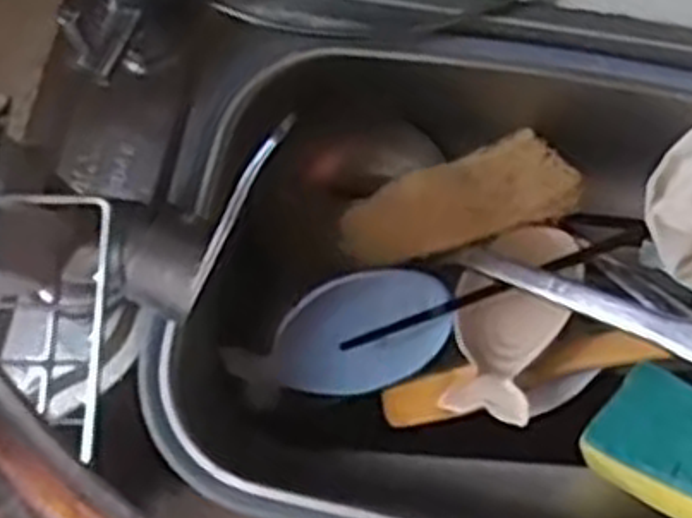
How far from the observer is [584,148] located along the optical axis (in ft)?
1.962

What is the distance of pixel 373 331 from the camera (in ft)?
1.921

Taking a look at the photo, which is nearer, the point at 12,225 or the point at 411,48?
the point at 12,225

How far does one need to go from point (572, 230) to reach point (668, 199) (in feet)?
0.237

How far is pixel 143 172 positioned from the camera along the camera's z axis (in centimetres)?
54.5

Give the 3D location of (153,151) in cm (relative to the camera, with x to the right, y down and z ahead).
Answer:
(-9.4, -5.4, 54.9)

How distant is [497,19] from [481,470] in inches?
9.47

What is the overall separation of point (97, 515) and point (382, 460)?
378mm

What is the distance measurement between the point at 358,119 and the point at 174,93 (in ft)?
0.344

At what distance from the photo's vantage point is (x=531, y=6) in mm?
550

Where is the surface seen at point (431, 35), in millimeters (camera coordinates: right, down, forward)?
(44, -114, 547)

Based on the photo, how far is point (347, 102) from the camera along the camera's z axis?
59.9 centimetres

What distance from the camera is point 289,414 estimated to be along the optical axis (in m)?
0.595

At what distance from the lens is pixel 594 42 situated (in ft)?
1.780

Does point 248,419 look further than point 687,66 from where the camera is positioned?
Yes

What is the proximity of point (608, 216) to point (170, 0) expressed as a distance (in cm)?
26.7

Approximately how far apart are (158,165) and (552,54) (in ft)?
0.673

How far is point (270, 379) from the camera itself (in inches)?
23.43

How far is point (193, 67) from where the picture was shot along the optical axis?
555 mm

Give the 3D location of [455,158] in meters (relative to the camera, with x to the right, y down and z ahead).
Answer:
(0.063, -0.058, 0.621)

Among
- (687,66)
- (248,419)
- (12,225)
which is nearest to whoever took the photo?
(12,225)

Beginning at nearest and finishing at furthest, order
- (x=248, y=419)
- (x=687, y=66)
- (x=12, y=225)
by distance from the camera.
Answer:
(x=12, y=225) < (x=687, y=66) < (x=248, y=419)
